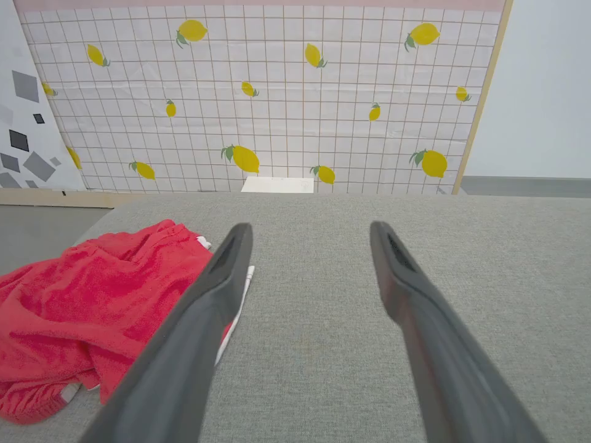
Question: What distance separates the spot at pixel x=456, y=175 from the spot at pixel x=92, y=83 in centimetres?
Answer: 113.2 centimetres

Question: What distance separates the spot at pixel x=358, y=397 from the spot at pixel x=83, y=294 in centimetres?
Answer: 23.4 centimetres

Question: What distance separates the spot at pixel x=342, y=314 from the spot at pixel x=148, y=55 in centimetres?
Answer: 86.9 centimetres

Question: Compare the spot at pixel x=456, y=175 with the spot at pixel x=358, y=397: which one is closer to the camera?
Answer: the spot at pixel x=358, y=397

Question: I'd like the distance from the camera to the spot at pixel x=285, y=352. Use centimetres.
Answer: 24.5 centimetres

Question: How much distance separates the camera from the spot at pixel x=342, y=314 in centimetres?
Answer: 27.4 centimetres

